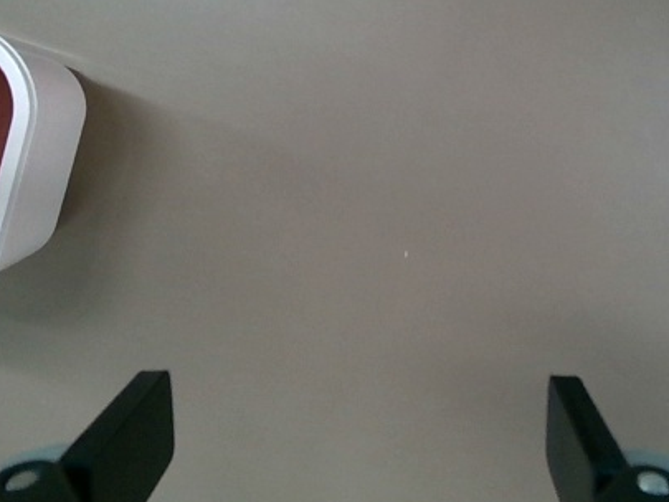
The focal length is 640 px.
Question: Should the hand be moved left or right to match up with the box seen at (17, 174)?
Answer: left

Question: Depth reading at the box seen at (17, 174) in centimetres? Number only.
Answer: 47.3

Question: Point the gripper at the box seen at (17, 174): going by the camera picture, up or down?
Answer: up

